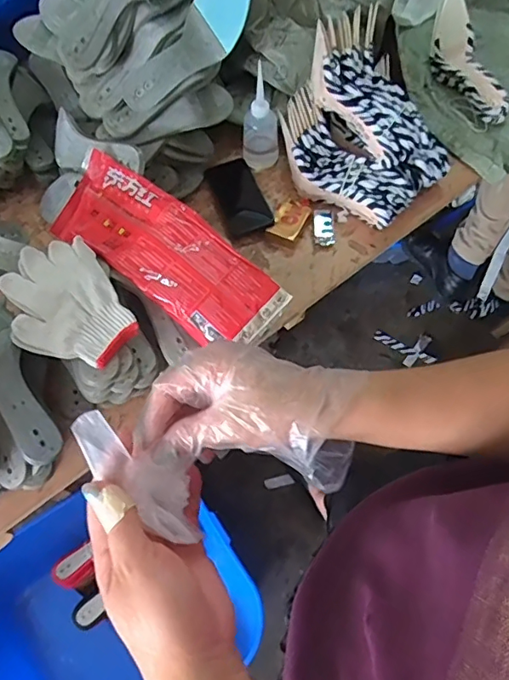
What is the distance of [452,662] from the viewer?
0.633 ft

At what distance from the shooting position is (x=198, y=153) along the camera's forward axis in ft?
2.90

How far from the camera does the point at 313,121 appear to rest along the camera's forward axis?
855 mm

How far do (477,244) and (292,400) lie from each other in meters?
1.21

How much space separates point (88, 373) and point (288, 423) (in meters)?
0.41

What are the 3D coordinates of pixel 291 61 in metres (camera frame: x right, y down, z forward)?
(0.064, -0.479, 0.885)

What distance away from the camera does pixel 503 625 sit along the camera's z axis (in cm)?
17.7

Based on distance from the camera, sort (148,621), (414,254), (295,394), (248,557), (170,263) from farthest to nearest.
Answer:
(414,254) → (248,557) → (170,263) → (295,394) → (148,621)

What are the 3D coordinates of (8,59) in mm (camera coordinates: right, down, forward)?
(-414, -471, 862)

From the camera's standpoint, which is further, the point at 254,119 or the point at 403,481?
the point at 254,119

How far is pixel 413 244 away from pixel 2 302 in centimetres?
112.5

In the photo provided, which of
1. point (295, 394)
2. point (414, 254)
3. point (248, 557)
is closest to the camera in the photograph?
point (295, 394)

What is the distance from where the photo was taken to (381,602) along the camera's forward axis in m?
0.28

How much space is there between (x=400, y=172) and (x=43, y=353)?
62.2 cm

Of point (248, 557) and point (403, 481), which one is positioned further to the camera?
point (248, 557)

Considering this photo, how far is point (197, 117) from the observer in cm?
82.4

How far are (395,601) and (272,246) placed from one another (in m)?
0.66

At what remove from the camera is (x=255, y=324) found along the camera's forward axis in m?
0.72

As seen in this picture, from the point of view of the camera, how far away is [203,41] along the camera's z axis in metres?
0.79

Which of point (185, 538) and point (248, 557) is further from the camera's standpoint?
point (248, 557)

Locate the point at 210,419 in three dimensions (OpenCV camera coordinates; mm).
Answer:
(-28, 50, 326)

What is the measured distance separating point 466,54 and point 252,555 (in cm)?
115.3

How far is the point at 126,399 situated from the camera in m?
0.73
